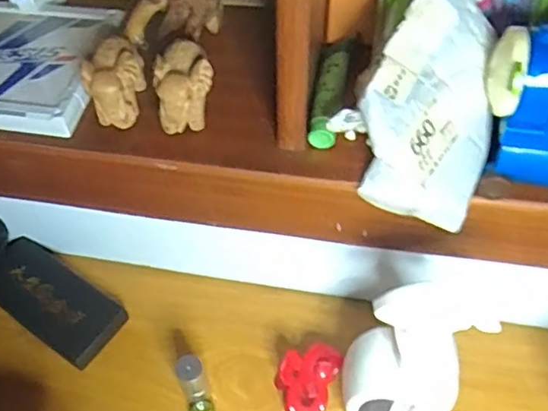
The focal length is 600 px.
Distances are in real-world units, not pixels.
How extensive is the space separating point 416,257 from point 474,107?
0.163m

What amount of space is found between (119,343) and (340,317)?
0.778 ft

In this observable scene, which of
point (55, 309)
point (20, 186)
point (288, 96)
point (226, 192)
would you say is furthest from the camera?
point (55, 309)

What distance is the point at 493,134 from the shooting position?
431 mm

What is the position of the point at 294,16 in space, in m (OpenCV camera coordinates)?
(0.012, -0.121, 0.391)

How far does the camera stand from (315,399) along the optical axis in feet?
1.785

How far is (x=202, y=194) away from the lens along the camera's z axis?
0.512 m

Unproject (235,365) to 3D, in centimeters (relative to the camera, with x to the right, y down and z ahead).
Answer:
(-4.0, 16.2, 60.1)

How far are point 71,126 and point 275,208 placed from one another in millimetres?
190

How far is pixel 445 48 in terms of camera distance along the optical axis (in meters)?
0.408

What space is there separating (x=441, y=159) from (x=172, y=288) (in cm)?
34.3

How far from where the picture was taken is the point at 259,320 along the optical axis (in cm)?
63.0

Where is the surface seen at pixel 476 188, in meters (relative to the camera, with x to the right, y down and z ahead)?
(0.141, -0.011, 0.436)

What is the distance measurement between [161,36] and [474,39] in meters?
0.266

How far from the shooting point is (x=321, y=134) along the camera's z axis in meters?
0.466

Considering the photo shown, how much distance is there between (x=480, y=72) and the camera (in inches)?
16.63

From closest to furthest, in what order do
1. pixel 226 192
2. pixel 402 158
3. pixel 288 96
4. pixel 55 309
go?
1. pixel 402 158
2. pixel 288 96
3. pixel 226 192
4. pixel 55 309

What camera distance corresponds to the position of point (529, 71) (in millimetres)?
383

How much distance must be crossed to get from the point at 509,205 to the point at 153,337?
37.4 cm

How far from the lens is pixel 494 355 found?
1.937 ft

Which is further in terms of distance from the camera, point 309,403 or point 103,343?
point 103,343

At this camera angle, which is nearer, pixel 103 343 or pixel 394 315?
pixel 394 315
